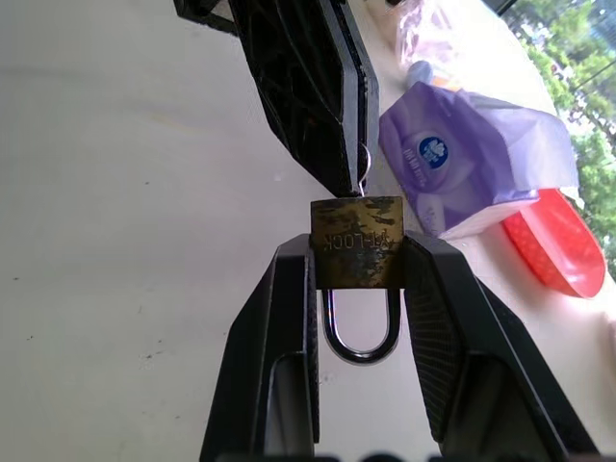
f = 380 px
Q: When you look at this picture and think about how far things are from the camera, which would you say is nearer, point (517,193) or point (268,85)?
A: It's point (268,85).
Q: When you look at this picture and think about how far things are from the camera, which would you say is nearer, point (511,126) or point (334,156)?
A: It's point (334,156).
Q: When you look at this picture and think about how far things are from the camera, which would you say is nearer, point (548,222) or point (461,376)?
A: It's point (461,376).
Q: please estimate depth for point (61,343)
Use cm.
A: Somewhere near 13.8 centimeters.
